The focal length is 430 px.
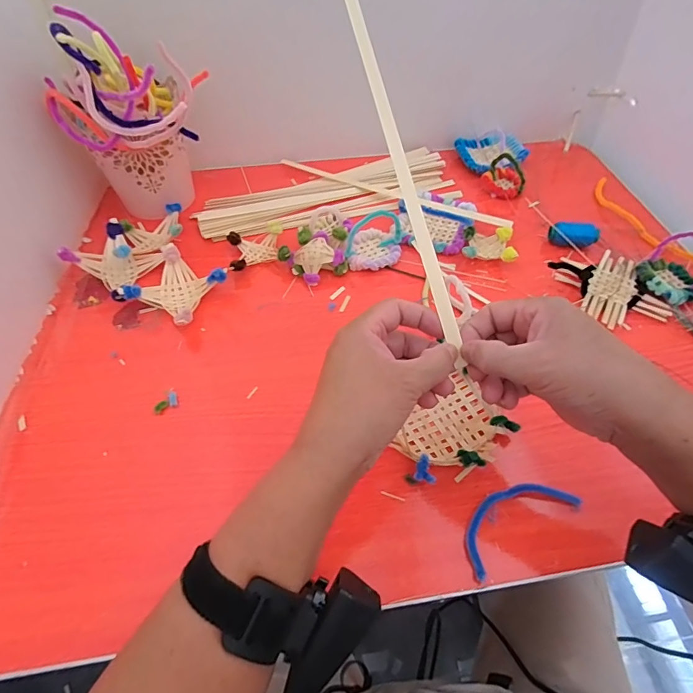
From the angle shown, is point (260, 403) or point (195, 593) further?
point (260, 403)

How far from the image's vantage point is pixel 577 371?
0.24 meters

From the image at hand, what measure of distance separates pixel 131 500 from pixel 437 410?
27.4 centimetres

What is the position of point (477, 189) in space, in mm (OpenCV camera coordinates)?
(189, -227, 614)

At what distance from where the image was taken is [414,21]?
23.56 inches

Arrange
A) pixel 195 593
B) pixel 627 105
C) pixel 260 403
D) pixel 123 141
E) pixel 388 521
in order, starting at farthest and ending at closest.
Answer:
1. pixel 627 105
2. pixel 123 141
3. pixel 260 403
4. pixel 388 521
5. pixel 195 593

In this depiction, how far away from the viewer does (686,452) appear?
225 millimetres

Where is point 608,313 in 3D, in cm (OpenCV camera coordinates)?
(28.2, -3.6, 45.8)

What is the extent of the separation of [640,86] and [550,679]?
2.517ft

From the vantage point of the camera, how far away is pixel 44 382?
0.42 meters

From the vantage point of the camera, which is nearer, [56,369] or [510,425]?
[510,425]

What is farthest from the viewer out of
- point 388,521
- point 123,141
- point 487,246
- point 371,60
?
point 487,246

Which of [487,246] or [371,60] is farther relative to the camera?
[487,246]

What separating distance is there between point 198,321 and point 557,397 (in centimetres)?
36.5

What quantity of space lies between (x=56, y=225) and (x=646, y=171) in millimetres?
819

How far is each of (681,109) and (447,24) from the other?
1.052ft

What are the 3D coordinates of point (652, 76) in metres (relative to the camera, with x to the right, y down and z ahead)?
(0.403, -0.355, 0.560)

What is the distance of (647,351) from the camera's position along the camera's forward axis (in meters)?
0.45

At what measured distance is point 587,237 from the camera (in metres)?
0.51

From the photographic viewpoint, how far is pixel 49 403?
0.41 m

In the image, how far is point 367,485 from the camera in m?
0.36

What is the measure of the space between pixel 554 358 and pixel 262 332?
0.30m

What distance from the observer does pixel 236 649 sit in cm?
21.4
